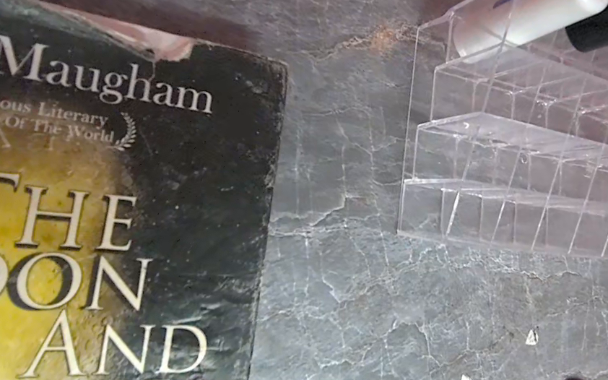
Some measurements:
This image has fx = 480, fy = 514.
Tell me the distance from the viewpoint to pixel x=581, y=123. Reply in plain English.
Along the camera's viewing axis, pixel x=581, y=123 is 26.6 centimetres out.
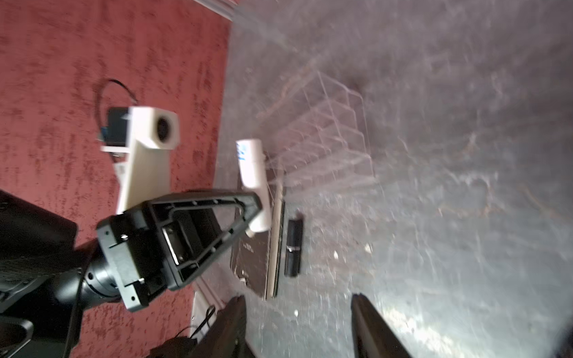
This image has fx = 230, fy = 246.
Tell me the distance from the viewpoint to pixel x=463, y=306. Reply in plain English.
Along the camera's viewing axis, pixel x=463, y=306 is 17.4 centimetres out.
